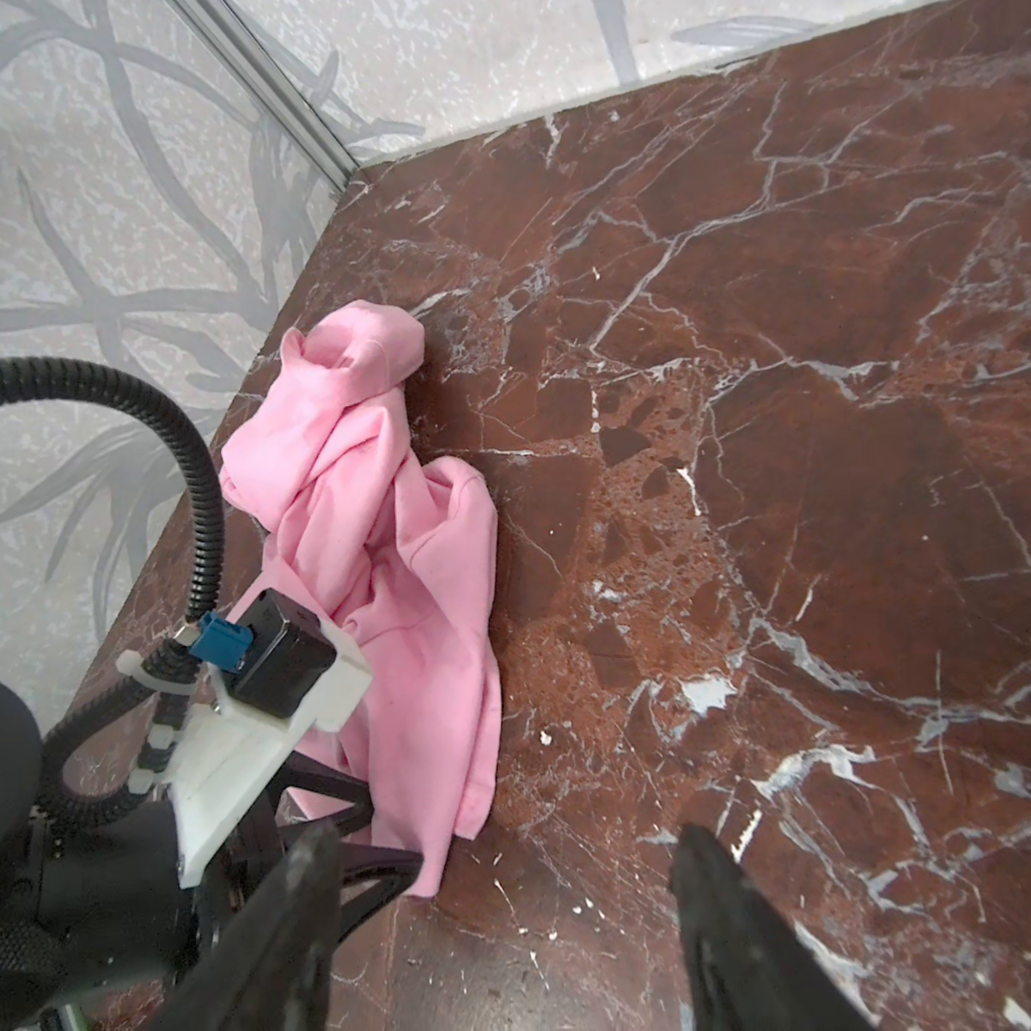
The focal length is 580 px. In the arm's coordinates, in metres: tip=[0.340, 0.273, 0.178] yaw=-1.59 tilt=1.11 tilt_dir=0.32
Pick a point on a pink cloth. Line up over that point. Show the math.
Pink cloth: pixel (379, 549)
Spot straight below the gripper: (742, 869)
Gap right in the image ≈ -0.174 m
Gap up in the image ≈ 0.163 m
Image right, in the arm's axes = (cos(yaw), sin(yaw)) = (cos(-1.59), sin(-1.59)) = (-0.019, -1.000)
Image up, in the arm's axes = (-sin(yaw), cos(yaw)) = (1.000, -0.019)
Move = gap right * image right + gap up * image up = -0.174 * (-0.019, -1.000) + 0.163 * (1.000, -0.019) = (0.166, 0.171) m
Goal = tip + move = (0.340, 0.273) + (0.166, 0.171) = (0.506, 0.444) m
Length of the move = sqrt(0.166^2 + 0.171^2) = 0.238 m
Lined up to begin with (within 0.02 m)? 0.238 >= 0.02, so no
